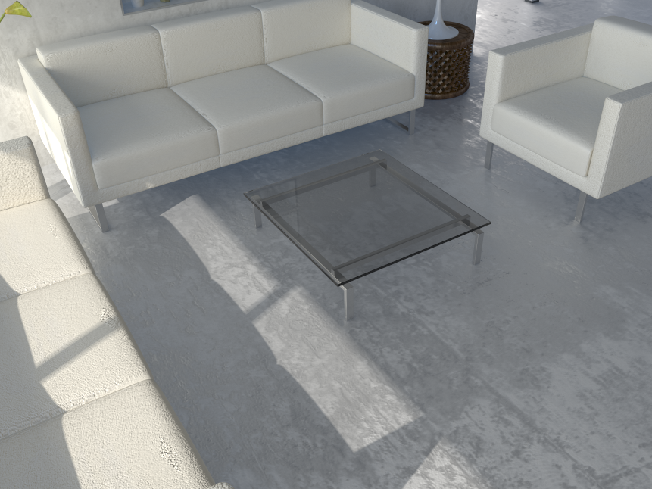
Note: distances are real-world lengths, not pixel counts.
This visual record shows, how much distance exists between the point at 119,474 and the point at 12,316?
0.74 metres

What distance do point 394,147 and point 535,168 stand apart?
0.74 m

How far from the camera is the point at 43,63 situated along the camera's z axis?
315 centimetres

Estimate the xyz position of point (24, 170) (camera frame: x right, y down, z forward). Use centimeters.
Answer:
(-113, -28, 252)

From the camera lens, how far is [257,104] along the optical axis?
3.25m

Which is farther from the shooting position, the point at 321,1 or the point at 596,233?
the point at 321,1

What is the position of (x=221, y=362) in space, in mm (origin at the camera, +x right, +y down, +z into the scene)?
(-368, 417, 2357)

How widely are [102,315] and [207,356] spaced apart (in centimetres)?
49

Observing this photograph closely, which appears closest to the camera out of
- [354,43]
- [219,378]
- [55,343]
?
[55,343]

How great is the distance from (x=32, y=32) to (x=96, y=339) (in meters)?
2.01

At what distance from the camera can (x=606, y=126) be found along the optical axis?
2.71 m

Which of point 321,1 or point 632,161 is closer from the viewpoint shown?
point 632,161

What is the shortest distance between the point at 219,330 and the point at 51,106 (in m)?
1.18

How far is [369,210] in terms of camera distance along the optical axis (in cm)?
279

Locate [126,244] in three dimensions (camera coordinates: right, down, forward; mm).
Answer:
(-885, -1, 2976)

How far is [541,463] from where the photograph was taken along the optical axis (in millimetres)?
1980

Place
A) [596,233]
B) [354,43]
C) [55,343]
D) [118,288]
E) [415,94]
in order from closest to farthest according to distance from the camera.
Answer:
[55,343] < [118,288] < [596,233] < [415,94] < [354,43]

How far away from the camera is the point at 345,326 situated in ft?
8.18

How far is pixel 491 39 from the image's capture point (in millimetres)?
5036

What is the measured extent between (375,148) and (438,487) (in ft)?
6.94

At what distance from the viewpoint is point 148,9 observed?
11.4 feet

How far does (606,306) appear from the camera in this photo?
100 inches

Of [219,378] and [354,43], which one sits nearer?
[219,378]
